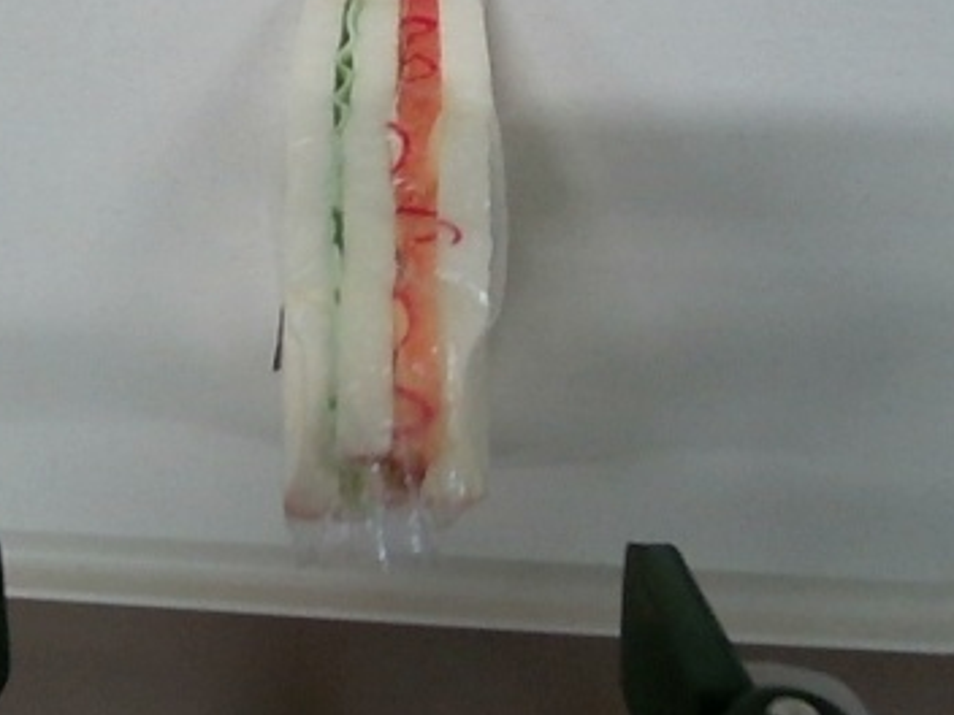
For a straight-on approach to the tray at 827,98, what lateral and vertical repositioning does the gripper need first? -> right: 13.2 centimeters and up: 6.4 centimeters
